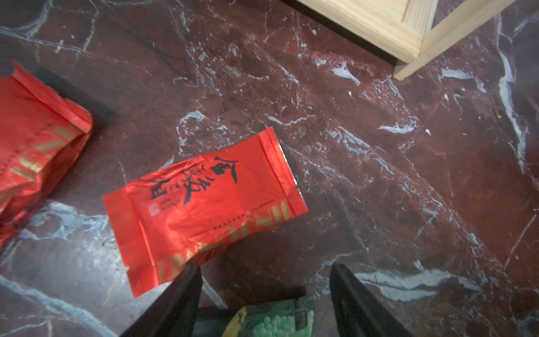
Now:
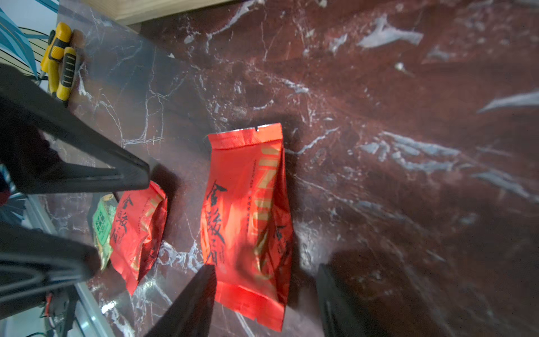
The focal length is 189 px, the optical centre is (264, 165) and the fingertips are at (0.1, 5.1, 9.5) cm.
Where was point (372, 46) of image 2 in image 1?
[338, 75]
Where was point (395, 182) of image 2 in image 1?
[343, 157]
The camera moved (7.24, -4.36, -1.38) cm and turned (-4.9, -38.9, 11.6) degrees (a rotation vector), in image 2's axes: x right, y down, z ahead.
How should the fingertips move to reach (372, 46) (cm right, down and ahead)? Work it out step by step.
Same point in image 1: (338, 75)
Lens distortion: small
With the camera's turn undone = (338, 75) rotated by (4.9, 38.9, -11.6) degrees = (557, -78)
Disparity in x = 557 - 372 = 185 px
Pixels from centre = 557 - 264 = 293 px
Depth = (focal length × move right - pixels from centre × move ahead) / disparity = (189 × 7.24 - 293 × (-1.38)) / 185 = (1368.36 - (-404.34)) / 185 = 1772.7 / 185 = 9.6 cm
Right of the camera ≈ 5.5 cm
Down from the camera ≈ -5.6 cm
Offset = (right, down, depth) - fingertips = (5.5, -5.6, 9.6) - (0.1, 5.1, 9.5) = (5.4, -10.7, 0.1) cm
Is that point where the fingertips would close? no
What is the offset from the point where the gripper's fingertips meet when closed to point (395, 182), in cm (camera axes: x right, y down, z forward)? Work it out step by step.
Same point in image 1: (343, 157)
Lens distortion: small
With the camera's turn undone = (343, 157) rotated by (4.9, 38.9, -11.6) degrees = (605, 72)
Disparity in x = 605 - 395 = 210 px
Pixels from centre = 605 - 264 = 341 px
Depth = (focal length × move right - pixels from centre × move ahead) / disparity = (189 × 7.24 - 341 × (-1.38)) / 210 = (1368.36 - (-470.58)) / 210 = 1838.94 / 210 = 8.8 cm
Right of the camera = (x - centre x) × depth / focal length = (395 - 264) × 8.8 / 189 = 6.1 cm
Down from the camera = (y - centre y) × depth / focal length = (182 - 165) × 8.8 / 189 = 0.8 cm
Offset = (right, down, depth) - fingertips = (6.1, 0.8, 8.8) - (0.1, 5.1, 9.5) = (6.0, -4.3, -0.7) cm
Is that point where the fingertips would close? no
